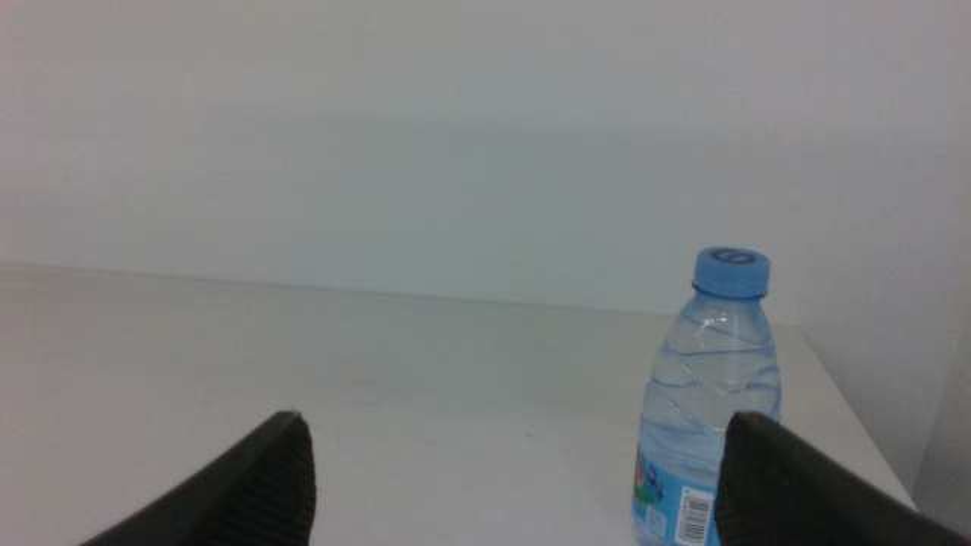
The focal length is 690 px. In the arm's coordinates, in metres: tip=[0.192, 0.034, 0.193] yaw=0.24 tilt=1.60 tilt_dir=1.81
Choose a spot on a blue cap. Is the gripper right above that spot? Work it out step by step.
Blue cap: at (730, 267)
Going straight down, the gripper lands: below the picture
Error right in the picture: about 0.101 m
Error up in the picture: about 0.185 m
Picture right, in the arm's axes = (cos(yaw), sin(yaw)) = (cos(0.24), sin(0.24)) = (0.971, 0.238)
Picture up, in the arm's axes = (-sin(yaw), cos(yaw)) = (-0.238, 0.971)
Move = error right * picture right + error up * picture up = 0.101 * (0.971, 0.238) + 0.185 * (-0.238, 0.971) = (0.054, 0.204) m
Goal = tip + move = (0.192, 0.034) + (0.054, 0.204) = (0.246, 0.238) m
Length of the move = sqrt(0.054^2 + 0.204^2) = 0.211 m
Lined up (within 0.02 m)? 0.211 >= 0.02, so no
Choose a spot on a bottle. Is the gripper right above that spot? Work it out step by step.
Bottle: at (713, 381)
Going straight down, the gripper lands: below the picture
Error right in the picture: about 0.099 m
Error up in the picture: about 0.177 m
Picture right, in the arm's axes = (cos(yaw), sin(yaw)) = (cos(0.24), sin(0.24)) = (0.971, 0.238)
Picture up, in the arm's axes = (-sin(yaw), cos(yaw)) = (-0.238, 0.971)
Move = error right * picture right + error up * picture up = 0.099 * (0.971, 0.238) + 0.177 * (-0.238, 0.971) = (0.054, 0.195) m
Goal = tip + move = (0.192, 0.034) + (0.054, 0.195) = (0.246, 0.229) m
Length of the move = sqrt(0.054^2 + 0.195^2) = 0.202 m
Lined up (within 0.02 m)? 0.202 >= 0.02, so no
